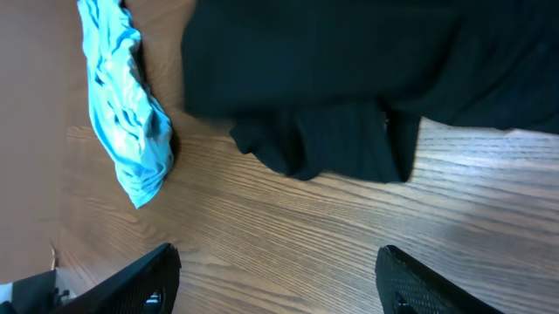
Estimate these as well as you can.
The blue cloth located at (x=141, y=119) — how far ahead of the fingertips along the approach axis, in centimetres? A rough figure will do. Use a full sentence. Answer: The approach-axis offset between the TCP and the blue cloth located at (x=141, y=119) is 35 centimetres.
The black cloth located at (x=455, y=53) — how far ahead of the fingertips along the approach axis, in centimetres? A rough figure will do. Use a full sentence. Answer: The approach-axis offset between the TCP and the black cloth located at (x=455, y=53) is 12 centimetres.
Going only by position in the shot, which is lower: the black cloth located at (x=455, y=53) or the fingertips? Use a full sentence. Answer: In the shot, the fingertips appear lower than the black cloth located at (x=455, y=53).
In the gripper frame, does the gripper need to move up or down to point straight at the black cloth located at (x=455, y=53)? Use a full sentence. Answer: In the gripper's own frame, pointing straight at the black cloth located at (x=455, y=53) requires the gripper to move up.
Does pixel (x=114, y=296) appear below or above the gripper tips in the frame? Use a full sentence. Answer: Pixel (x=114, y=296) appears below the gripper tips in the frame.
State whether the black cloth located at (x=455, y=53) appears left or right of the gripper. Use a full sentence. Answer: Relative to the end effector, the black cloth located at (x=455, y=53) falls on the right.
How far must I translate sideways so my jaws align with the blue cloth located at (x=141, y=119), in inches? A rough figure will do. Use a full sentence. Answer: Relative to the jaws, the side-to-side position of the blue cloth located at (x=141, y=119) is 8 inches to the left.
